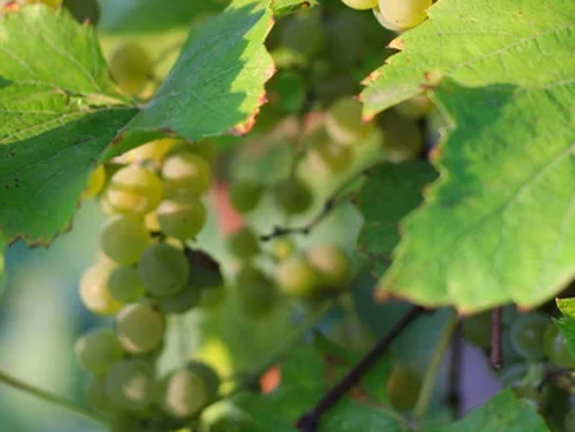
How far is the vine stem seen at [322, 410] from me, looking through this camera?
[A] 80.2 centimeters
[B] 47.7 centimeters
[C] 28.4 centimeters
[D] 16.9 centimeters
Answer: B
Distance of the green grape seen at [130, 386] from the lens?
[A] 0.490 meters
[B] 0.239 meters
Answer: A
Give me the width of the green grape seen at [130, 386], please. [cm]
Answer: 1.5 centimeters
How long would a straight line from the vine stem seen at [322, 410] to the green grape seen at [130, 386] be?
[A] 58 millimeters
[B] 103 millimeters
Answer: A
